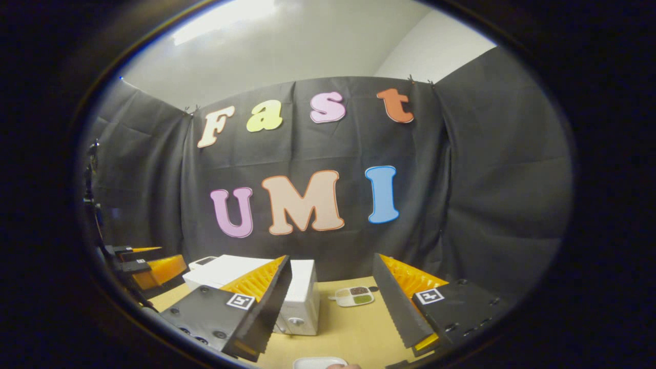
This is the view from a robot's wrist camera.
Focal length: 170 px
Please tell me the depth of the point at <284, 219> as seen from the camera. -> About 0.805m.
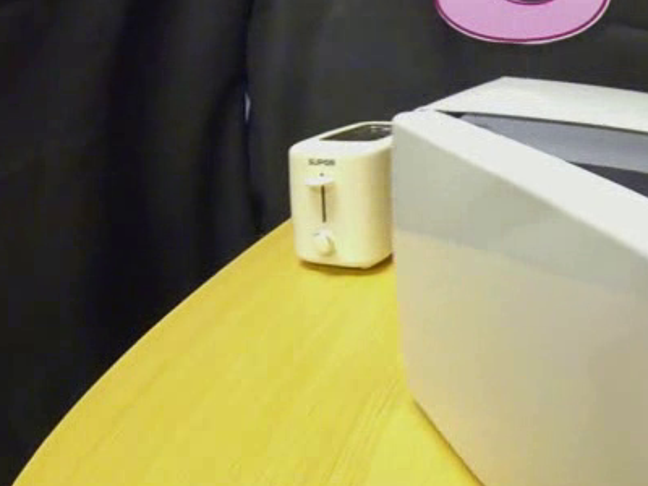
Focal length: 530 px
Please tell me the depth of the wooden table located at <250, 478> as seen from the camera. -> About 0.351m.
